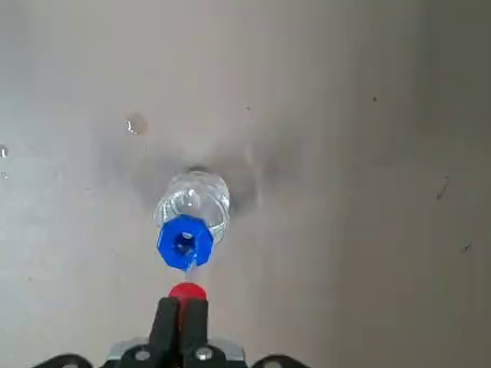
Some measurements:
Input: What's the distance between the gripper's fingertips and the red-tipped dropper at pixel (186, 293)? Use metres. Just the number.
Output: 0.010
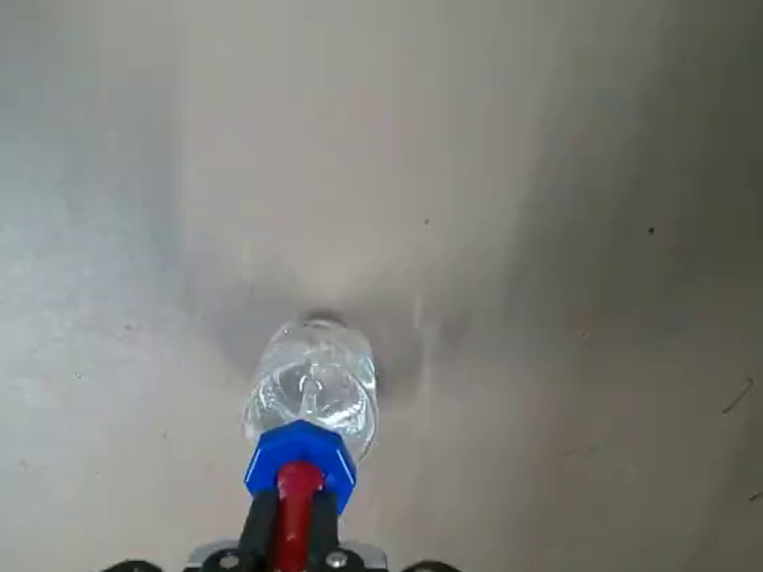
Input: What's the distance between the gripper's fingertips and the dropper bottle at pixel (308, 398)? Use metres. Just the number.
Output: 0.051
